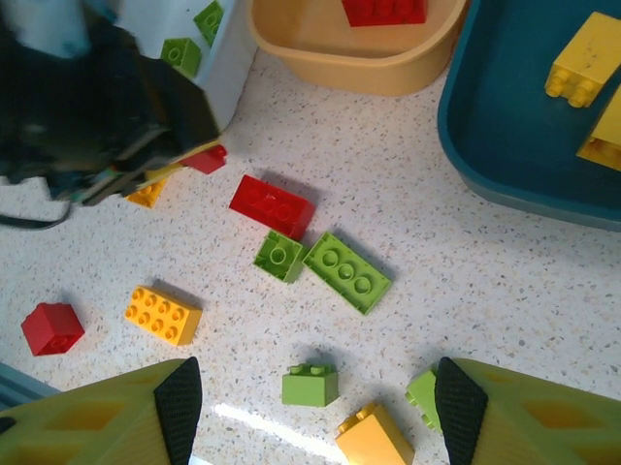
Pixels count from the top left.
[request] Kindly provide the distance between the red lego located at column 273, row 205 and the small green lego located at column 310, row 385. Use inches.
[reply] 5.4 in
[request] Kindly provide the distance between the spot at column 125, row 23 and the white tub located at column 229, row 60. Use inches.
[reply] 6.1 in
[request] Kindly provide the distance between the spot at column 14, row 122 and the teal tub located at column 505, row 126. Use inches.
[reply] 11.3 in
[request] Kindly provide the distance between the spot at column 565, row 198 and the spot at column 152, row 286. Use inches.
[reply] 13.5 in
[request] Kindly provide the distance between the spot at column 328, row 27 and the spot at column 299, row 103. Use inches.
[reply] 2.9 in
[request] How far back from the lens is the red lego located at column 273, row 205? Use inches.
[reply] 12.0 in
